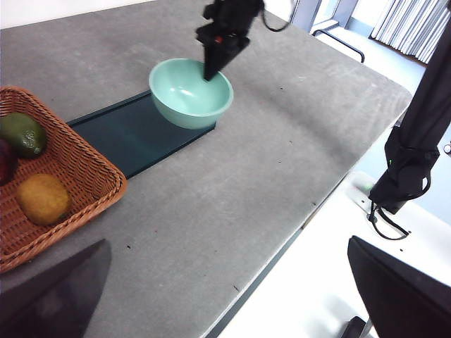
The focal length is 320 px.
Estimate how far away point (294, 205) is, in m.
0.559
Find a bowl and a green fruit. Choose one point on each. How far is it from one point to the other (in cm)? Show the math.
Bowl: at (191, 92), depth ≈ 61.5 cm
Green fruit: at (22, 134), depth ≈ 46.4 cm
Difference in the image plane ≈ 24.4 cm
Depth difference = 61.5 − 46.4 = 15.1 cm
Distance = √(difference in the image plane² + depth difference²) = √(24.4² + 15.1²) = 28.7 cm
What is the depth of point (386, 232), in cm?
55.2
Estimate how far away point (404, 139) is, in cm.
51.7
